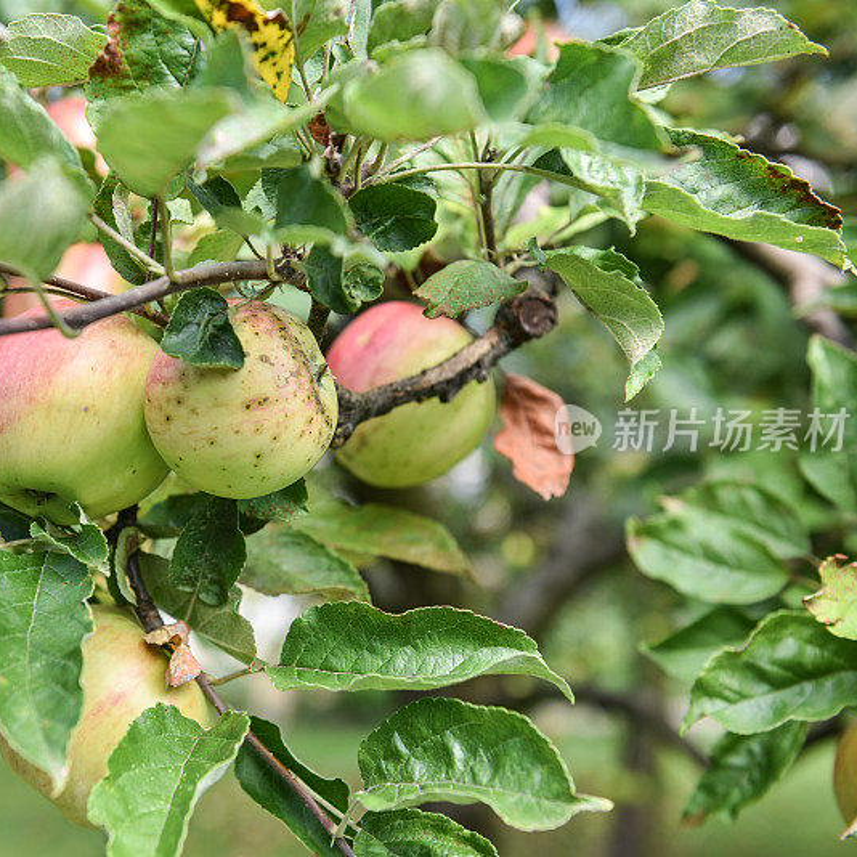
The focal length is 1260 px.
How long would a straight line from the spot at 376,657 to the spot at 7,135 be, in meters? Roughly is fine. Roughly 0.18 m.
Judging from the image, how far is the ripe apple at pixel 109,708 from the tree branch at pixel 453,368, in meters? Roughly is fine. Roughly 0.17 m.
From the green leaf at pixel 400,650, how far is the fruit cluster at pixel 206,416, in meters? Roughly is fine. Roughly 0.09 m.
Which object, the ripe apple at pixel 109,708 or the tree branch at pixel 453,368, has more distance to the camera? The tree branch.
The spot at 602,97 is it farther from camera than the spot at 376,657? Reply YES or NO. NO.
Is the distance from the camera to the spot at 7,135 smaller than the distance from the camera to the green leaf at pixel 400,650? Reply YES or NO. YES.
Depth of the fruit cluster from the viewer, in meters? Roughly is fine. Roughly 0.36 m.
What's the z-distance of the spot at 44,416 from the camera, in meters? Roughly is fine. Roughly 0.36 m.
